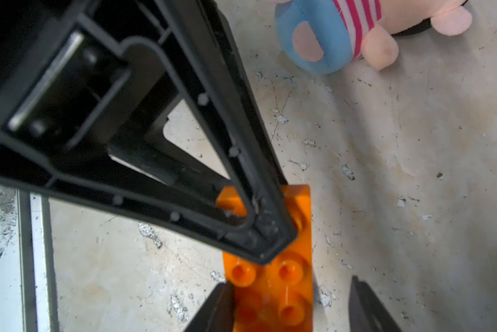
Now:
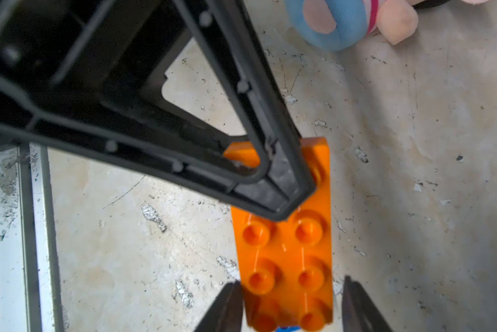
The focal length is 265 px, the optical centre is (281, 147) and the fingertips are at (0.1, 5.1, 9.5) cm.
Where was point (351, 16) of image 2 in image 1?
[337, 46]
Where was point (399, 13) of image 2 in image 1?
[381, 44]
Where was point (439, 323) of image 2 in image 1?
out of view
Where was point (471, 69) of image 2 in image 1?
[450, 91]
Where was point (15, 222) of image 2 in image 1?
[13, 240]
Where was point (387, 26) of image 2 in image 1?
[370, 55]
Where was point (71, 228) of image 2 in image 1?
[69, 245]
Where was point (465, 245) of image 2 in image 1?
[445, 257]
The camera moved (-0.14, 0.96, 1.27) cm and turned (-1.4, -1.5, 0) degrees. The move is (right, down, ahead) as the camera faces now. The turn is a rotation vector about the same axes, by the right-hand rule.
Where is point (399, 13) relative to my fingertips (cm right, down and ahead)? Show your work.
In image 1: (381, 44)
Lens distortion: small
With the camera's turn undone = (381, 44) rotated by (1.4, 1.5, 0) degrees = (390, 35)
Disparity in y = 35 − 13 = 22 px
Pixels from centre = 35 − 147 = -112 px
Depth = (focal length × move down − pixels from centre × move ahead) / disparity = (265 × 0.96 − (-112) × 1.27) / 22 = (254.4 − (-142.24)) / 22 = 396.64 / 22 = 18.0 cm
Right of the camera ≈ 8.0 cm
Down from the camera ≈ -8.4 cm
Offset = (right, down, depth) − fingertips = (8.0, -8.4, 18.0) − (0.1, 5.1, 9.5) = (7.9, -13.5, 8.5) cm
If I closed now, would that point be between the fingertips? no
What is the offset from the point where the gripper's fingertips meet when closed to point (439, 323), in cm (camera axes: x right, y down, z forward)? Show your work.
In image 1: out of view, so can't triangulate
Depth by eye ≈ 19.7 cm
Right of the camera ≈ 11.7 cm
Down from the camera ≈ 12.3 cm
Offset = (right, down, depth) − fingertips = (11.7, 12.3, 19.7) − (0.1, 5.1, 9.5) = (11.6, 7.2, 10.2) cm
If I closed now, would that point be between the fingertips? no
